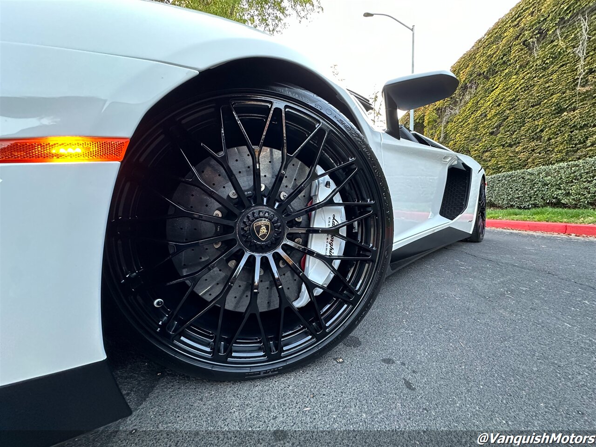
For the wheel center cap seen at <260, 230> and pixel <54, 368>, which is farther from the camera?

wheel center cap seen at <260, 230>

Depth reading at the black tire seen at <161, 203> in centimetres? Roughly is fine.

71

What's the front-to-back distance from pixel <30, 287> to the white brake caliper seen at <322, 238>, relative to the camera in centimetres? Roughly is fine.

34

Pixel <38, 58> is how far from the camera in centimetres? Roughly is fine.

47

